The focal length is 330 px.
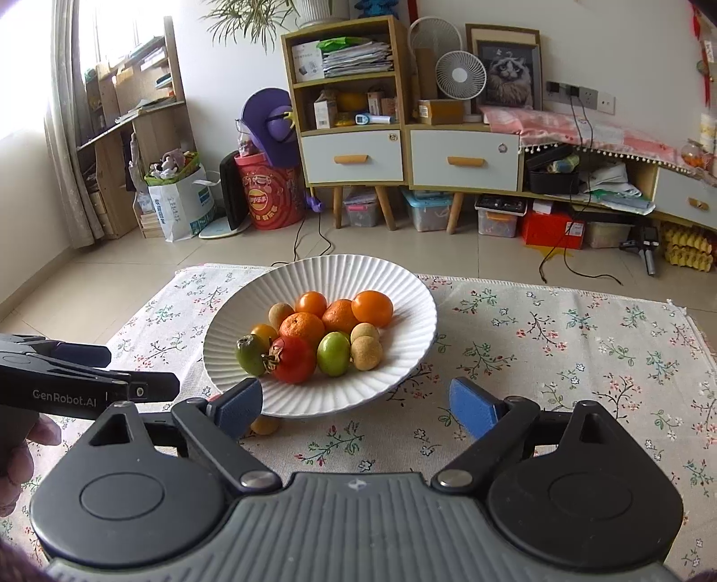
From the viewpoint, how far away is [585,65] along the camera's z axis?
791 mm

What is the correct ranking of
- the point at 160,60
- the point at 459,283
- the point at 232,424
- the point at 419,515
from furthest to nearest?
1. the point at 160,60
2. the point at 459,283
3. the point at 232,424
4. the point at 419,515

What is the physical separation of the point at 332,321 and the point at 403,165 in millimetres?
914

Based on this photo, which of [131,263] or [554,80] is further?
[131,263]

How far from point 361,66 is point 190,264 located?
100.8 cm

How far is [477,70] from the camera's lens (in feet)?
2.822

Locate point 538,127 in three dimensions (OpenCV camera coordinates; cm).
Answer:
(58.3, -56.3, 83.6)

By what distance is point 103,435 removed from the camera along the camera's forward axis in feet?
0.207

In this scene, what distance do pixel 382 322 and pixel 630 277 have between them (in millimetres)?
1071

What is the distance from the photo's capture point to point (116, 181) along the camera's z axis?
64.43 inches

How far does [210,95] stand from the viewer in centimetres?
130.4

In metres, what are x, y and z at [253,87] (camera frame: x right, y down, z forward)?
(-0.462, -0.983, 1.227)

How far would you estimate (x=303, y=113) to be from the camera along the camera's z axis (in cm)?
105.8

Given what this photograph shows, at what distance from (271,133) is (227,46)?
0.580 m

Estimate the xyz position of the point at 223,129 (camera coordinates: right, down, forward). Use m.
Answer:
(-0.658, -0.875, 1.410)

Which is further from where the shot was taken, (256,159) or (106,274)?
(106,274)

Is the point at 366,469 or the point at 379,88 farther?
the point at 379,88

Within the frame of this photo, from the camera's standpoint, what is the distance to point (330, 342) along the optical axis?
0.256 meters

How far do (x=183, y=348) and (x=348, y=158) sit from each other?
0.938 m

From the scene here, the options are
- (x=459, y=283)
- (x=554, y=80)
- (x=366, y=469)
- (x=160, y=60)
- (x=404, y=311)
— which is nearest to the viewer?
(x=366, y=469)

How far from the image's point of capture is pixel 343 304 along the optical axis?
1.004 ft

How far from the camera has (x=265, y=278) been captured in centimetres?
35.9

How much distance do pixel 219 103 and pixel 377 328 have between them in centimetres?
159.4
